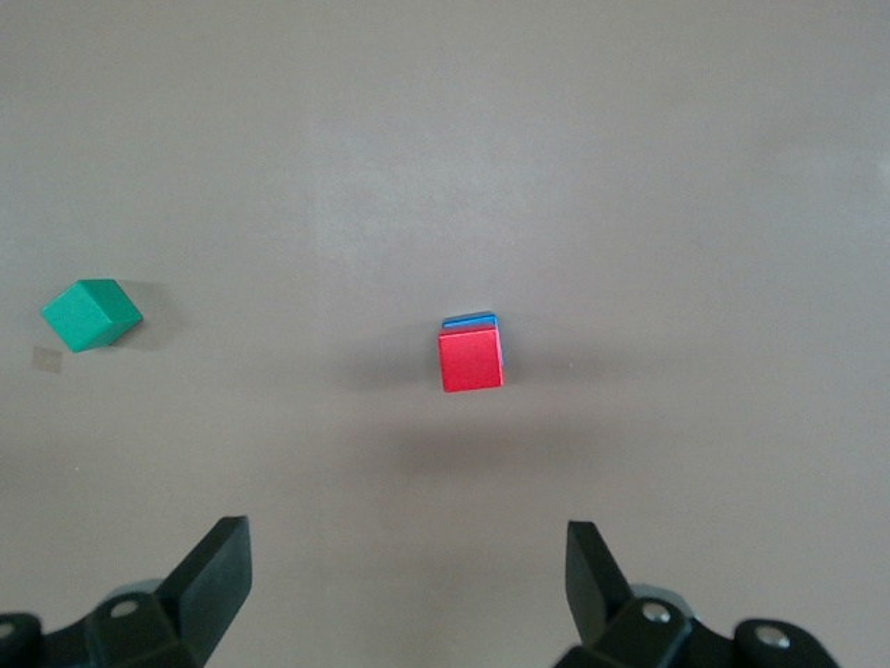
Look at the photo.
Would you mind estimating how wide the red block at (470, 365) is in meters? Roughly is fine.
0.05 m.
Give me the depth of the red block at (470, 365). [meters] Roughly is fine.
0.44 m.
